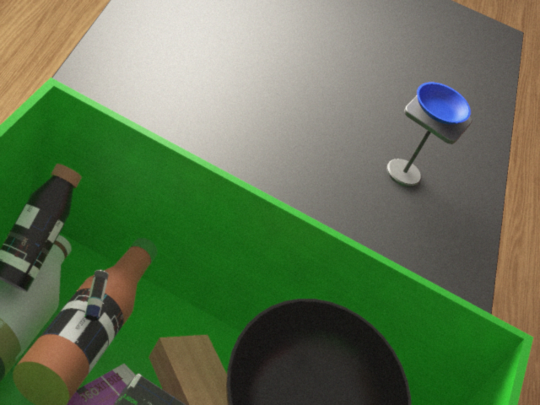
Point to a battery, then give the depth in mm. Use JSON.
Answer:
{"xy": [96, 295], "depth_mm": 963}

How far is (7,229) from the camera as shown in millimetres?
1183

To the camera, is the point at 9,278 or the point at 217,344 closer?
the point at 9,278

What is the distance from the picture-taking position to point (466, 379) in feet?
3.653

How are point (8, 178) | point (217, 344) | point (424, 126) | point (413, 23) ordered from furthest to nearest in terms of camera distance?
point (413, 23) > point (424, 126) > point (217, 344) > point (8, 178)

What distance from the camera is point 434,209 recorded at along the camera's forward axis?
1488 mm

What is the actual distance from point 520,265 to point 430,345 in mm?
1844

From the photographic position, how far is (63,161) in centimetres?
114.2

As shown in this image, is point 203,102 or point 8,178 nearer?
point 8,178

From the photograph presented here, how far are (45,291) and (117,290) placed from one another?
10.3 cm

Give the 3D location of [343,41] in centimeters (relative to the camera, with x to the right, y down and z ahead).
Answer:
(13.0, -28.3, 171.5)

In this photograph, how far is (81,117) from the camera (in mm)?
1089

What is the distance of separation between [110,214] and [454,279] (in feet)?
1.702

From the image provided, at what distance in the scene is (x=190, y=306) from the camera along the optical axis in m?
1.208

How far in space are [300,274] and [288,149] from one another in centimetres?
39.6

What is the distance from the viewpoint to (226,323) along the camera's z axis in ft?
3.964

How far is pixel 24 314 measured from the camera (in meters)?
1.032

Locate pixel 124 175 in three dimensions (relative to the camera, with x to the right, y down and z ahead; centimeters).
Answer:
(-16.7, -3.1, 111.9)
